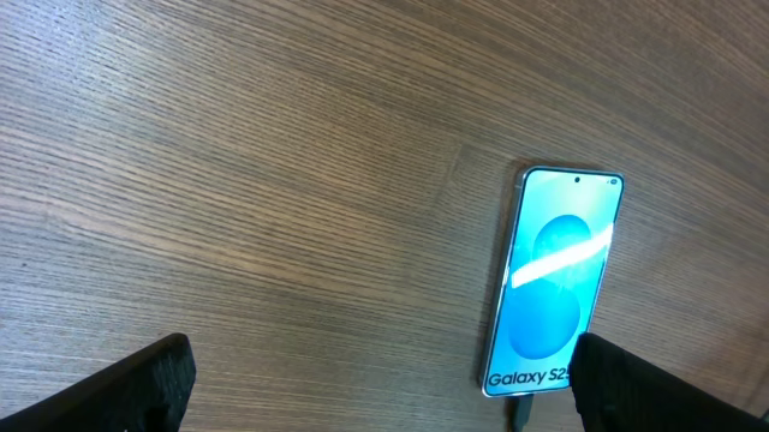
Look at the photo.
Query: Exercise: find the lateral displacement from the fingertips to the phone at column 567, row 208.
Result: right: 10.5 centimetres
Query: Along the gripper's forward direction, how far do the fingertips have left to the phone?
Result: 13.2 centimetres
